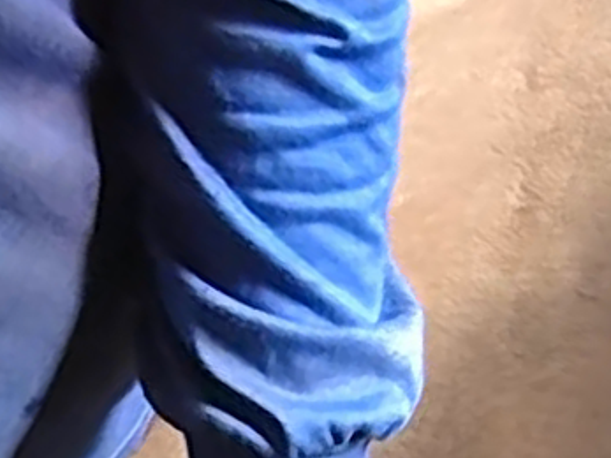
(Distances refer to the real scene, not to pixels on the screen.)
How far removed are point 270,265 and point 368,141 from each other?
51 millimetres

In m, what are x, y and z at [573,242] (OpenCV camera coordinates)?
(0.370, 0.019, 1.465)

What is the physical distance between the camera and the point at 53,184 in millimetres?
341

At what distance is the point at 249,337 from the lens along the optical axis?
0.35 metres

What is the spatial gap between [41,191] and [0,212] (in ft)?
0.05

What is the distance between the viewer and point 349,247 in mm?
356

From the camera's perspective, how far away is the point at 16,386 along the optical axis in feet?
1.24

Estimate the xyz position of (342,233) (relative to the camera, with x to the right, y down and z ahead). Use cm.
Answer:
(1.2, 0.1, 35.3)

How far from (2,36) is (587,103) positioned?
4.271ft

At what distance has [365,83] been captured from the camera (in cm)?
34.3

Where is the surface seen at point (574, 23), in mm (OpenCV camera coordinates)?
(395, -301, 1541)

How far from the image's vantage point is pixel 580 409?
4.657ft

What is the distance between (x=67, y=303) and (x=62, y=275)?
14mm

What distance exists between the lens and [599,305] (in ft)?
4.73

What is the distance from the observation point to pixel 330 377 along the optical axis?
1.156ft

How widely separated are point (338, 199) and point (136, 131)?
7.1 centimetres

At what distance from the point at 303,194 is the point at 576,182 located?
1197 mm

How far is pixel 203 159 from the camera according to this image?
0.35 m
